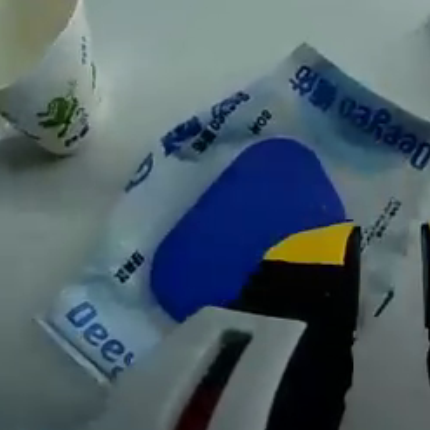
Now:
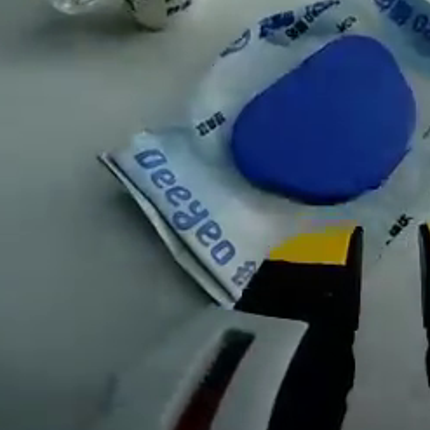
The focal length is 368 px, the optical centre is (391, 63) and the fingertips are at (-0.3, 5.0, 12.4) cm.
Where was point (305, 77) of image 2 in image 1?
[220, 196]
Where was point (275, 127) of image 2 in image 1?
[195, 259]
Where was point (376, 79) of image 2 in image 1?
[299, 185]
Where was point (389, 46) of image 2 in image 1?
[310, 144]
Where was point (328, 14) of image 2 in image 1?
[237, 115]
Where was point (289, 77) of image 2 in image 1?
[203, 199]
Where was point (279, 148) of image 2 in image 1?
[201, 281]
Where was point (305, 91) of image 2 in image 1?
[222, 212]
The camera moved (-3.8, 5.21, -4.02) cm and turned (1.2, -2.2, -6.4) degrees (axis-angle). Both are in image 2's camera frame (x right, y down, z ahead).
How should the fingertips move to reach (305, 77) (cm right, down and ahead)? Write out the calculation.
In image 1: (220, 196)
Lens distortion: too large to triangulate
Depth by eye: about 19.2 cm
Right of the camera = (x - centre x) * depth / focal length = (305 - 391) * 19.2 / 368 = -4.5 cm
Down from the camera = (y - centre y) * depth / focal length = (77 - 63) * 19.2 / 368 = 0.7 cm
From the fingertips = (right, down, depth) - fingertips = (-4.5, 0.7, 19.2) - (-0.3, 5.0, 12.4) = (-4.2, -4.3, 6.8) cm
Between the fingers? no
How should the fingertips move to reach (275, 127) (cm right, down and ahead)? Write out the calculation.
In image 1: (195, 259)
Lens distortion: too large to triangulate
Depth by eye: about 16.9 cm
Right of the camera: about -5.6 cm
Down from the camera: about 3.1 cm
From the fingertips = (right, down, depth) - fingertips = (-5.6, 3.1, 16.9) - (-0.3, 5.0, 12.4) = (-5.3, -1.9, 4.5) cm
Between the fingers? no
